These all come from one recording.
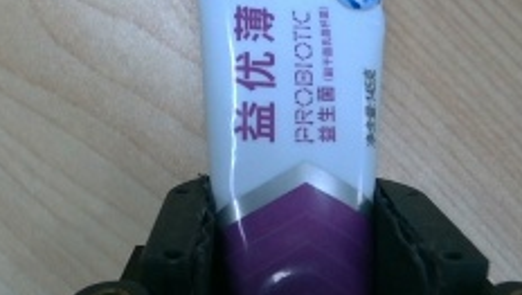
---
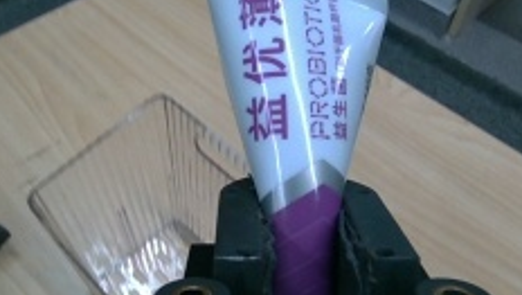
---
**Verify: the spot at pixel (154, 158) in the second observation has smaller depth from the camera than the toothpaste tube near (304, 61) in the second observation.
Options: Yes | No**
No

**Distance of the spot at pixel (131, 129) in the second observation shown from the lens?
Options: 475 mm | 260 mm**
260 mm

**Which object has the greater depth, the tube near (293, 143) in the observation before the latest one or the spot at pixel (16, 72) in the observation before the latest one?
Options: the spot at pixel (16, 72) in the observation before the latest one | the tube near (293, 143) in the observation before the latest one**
the spot at pixel (16, 72) in the observation before the latest one

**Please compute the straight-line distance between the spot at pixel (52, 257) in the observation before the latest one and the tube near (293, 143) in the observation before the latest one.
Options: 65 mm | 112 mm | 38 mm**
65 mm

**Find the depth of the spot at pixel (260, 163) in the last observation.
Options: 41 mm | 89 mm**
89 mm

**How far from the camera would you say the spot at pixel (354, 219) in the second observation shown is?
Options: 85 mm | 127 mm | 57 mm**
85 mm

